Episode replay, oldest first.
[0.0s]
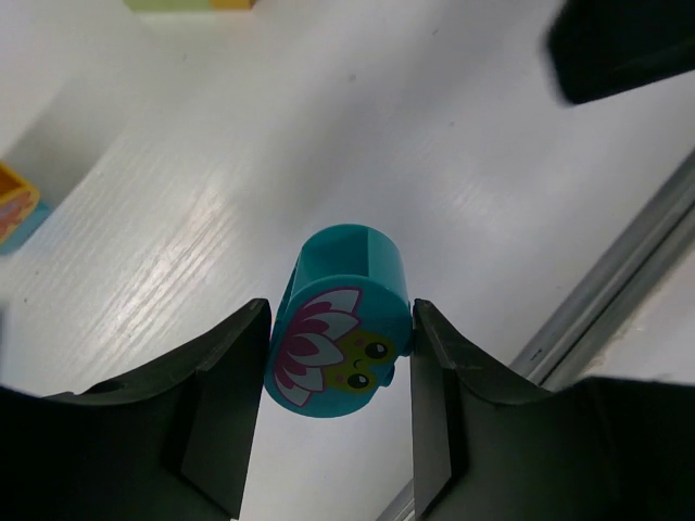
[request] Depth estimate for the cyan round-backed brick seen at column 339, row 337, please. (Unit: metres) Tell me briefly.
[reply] That's 0.127 m.
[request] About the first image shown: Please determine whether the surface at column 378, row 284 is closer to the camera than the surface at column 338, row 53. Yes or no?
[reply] yes
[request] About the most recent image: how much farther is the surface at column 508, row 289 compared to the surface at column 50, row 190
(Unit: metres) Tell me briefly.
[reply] 0.056 m, approximately.
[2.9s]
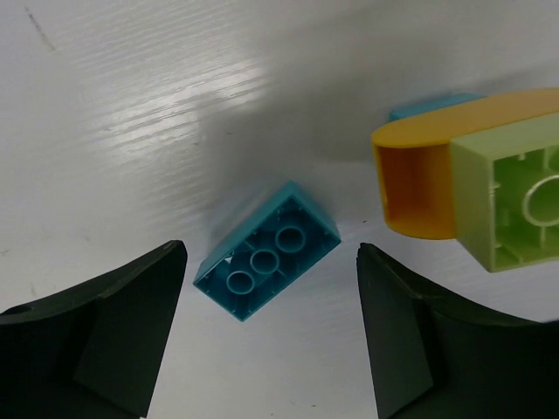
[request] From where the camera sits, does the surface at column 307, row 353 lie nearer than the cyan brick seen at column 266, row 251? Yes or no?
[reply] no
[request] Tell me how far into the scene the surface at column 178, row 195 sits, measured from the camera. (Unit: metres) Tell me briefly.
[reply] Its depth is about 0.163 m.
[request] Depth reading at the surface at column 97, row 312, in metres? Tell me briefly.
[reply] That's 0.082 m.
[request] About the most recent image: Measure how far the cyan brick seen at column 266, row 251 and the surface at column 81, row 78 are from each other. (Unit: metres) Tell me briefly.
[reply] About 0.108 m, straight-line.
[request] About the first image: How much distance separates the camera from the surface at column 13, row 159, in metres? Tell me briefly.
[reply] 0.209 m, roughly.
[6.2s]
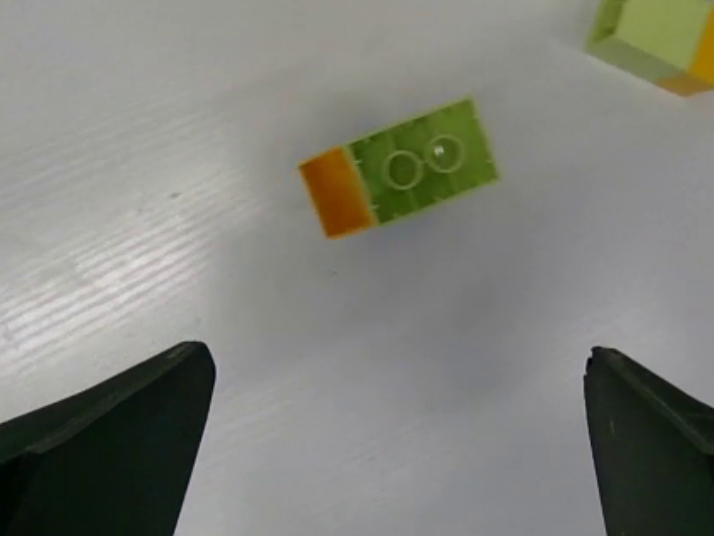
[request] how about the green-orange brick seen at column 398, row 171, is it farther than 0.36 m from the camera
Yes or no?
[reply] no
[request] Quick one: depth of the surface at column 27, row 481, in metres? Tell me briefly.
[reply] About 0.085 m from the camera.
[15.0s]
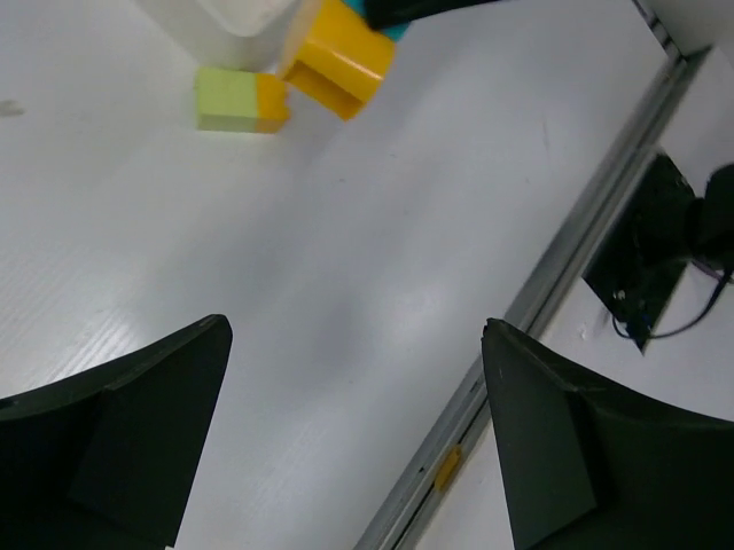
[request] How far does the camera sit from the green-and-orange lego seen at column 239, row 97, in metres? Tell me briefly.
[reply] That's 0.303 m.
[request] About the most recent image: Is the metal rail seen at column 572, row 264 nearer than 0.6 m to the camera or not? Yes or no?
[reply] yes
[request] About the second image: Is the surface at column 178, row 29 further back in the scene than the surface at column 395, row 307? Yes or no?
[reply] yes
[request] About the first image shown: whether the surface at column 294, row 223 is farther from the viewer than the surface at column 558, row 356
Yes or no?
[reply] no
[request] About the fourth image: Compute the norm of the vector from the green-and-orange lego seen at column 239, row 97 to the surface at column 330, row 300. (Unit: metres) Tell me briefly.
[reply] Roughly 0.159 m in a straight line.
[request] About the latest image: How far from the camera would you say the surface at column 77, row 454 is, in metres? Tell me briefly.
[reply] Approximately 0.075 m.
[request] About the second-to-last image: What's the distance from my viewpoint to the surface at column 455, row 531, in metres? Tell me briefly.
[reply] The surface at column 455, row 531 sits about 0.326 m away.
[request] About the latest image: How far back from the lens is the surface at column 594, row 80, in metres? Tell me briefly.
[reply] Roughly 0.486 m from the viewpoint.
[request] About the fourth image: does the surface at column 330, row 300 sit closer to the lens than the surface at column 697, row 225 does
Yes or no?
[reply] yes
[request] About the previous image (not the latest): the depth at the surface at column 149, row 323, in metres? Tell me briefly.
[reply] Close to 0.299 m.
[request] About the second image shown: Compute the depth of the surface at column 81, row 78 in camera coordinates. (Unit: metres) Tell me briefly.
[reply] 0.143 m.
